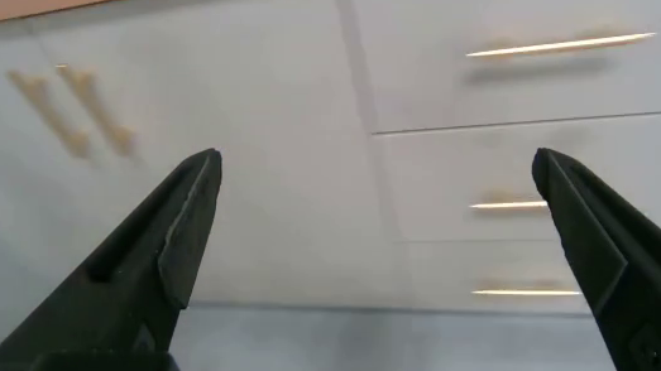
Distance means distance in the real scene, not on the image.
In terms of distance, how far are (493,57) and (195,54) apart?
1.110 ft

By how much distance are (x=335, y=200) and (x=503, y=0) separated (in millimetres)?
360

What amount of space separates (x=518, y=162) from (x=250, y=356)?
0.700 m

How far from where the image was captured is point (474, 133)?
19.82 inches

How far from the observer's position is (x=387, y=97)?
486 mm

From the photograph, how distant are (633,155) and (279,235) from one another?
1.757ft

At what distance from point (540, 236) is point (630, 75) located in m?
0.278

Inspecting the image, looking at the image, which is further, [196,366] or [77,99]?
[196,366]

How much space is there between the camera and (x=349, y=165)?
1.898 feet

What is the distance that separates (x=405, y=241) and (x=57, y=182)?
0.599 metres

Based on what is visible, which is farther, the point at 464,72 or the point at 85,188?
the point at 85,188

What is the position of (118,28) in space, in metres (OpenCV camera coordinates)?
(-0.245, -0.182, 0.479)

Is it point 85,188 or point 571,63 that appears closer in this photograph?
point 571,63

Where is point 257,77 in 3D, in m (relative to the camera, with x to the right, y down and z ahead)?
(-0.088, -0.130, 0.496)

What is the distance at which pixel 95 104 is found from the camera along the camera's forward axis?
575 mm

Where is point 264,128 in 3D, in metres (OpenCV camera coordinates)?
(-0.087, -0.077, 0.554)

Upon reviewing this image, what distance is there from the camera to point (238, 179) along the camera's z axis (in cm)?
64.2

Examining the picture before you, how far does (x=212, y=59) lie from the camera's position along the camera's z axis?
1.604ft

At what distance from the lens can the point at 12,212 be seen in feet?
2.698

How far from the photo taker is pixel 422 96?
0.479m

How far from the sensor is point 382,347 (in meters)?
0.855

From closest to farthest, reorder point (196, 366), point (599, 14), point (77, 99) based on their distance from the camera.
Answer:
point (599, 14), point (77, 99), point (196, 366)

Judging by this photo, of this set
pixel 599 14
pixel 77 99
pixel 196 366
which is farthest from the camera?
pixel 196 366
